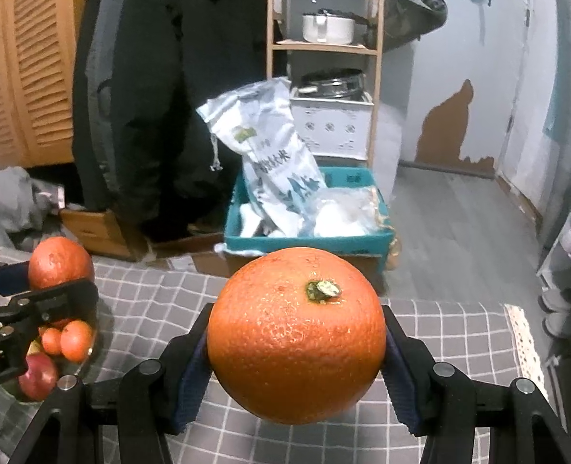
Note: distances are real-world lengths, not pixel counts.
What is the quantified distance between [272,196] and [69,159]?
0.708 meters

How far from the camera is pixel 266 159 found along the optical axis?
2.043ft

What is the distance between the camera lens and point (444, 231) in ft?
3.810

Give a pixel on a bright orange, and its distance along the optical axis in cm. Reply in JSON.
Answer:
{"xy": [295, 334], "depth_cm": 7.4}

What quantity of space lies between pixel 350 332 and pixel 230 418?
319 mm

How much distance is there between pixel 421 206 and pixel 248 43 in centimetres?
105.8

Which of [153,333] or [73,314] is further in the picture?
[153,333]

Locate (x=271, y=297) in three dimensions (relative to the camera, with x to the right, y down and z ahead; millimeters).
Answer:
(-4, 18, 81)

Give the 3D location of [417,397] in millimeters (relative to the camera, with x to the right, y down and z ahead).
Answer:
(33, 42, 61)

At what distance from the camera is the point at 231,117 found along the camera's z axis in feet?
1.848

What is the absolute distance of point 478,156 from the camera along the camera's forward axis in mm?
1501

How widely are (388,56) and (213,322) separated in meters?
1.097

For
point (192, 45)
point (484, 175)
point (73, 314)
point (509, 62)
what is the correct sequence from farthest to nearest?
point (484, 175) > point (509, 62) > point (192, 45) > point (73, 314)

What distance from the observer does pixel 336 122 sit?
29.28 inches

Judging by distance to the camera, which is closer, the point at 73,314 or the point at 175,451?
the point at 73,314

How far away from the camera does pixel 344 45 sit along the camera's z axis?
25.53 inches

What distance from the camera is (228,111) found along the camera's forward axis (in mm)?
561

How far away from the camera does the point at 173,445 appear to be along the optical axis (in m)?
0.269
